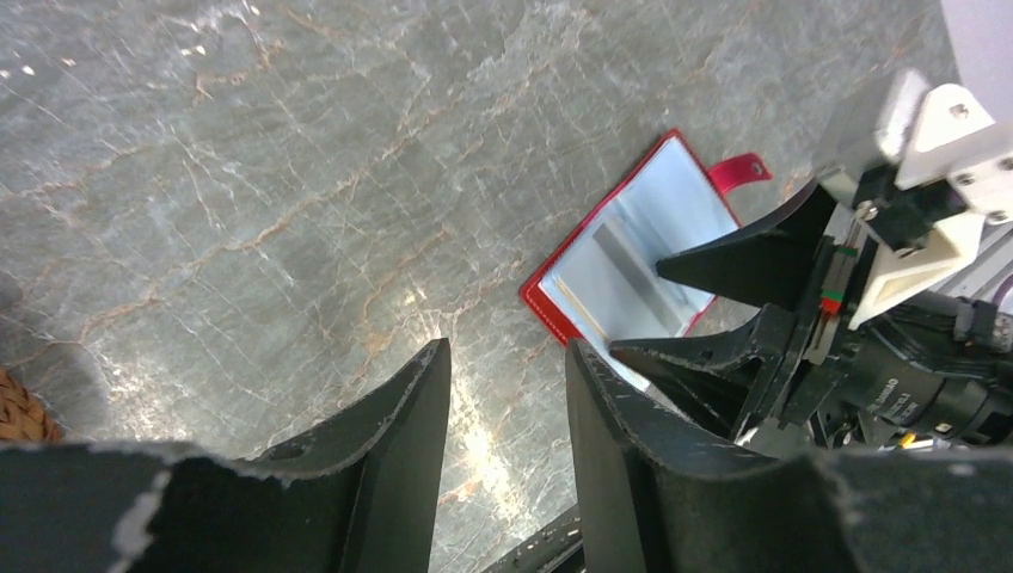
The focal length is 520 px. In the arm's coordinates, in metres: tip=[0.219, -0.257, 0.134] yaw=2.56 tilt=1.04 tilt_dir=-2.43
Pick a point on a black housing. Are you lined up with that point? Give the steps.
Black housing: pixel (890, 388)
Spot straight below the gripper: (406, 348)
Error right in the picture ~ 0.159 m
Error up in the picture ~ -0.015 m
Picture right, in the arm's axes = (cos(yaw), sin(yaw)) = (cos(2.56), sin(2.56)) = (-0.836, 0.549)
Picture up, in the arm's axes = (-sin(yaw), cos(yaw)) = (-0.549, -0.836)
Move = error right * picture right + error up * picture up = 0.159 * (-0.836, 0.549) + (-0.015) * (-0.549, -0.836) = (-0.125, 0.100) m
New position = tip + move = (0.219, -0.257) + (-0.125, 0.100) = (0.094, -0.157) m
Length of the move = sqrt((-0.125)**2 + 0.100**2) = 0.160 m
Lined up (within 0.02 m)? 0.160 >= 0.02, so no
